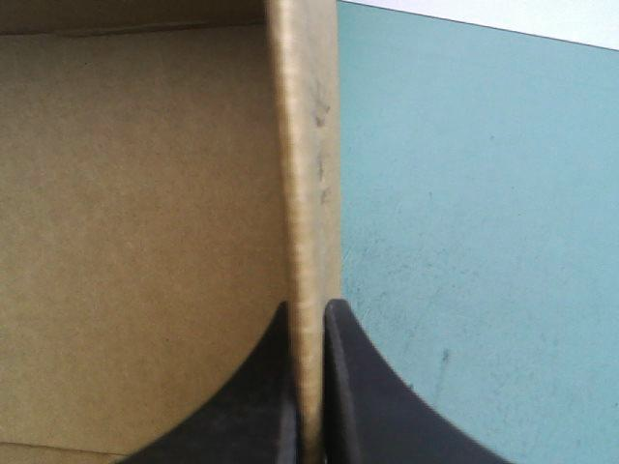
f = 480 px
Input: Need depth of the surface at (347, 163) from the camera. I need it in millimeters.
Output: 473 millimeters
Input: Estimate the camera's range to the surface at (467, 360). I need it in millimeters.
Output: 394 millimeters
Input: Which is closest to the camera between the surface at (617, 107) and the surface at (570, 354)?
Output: The surface at (570, 354)
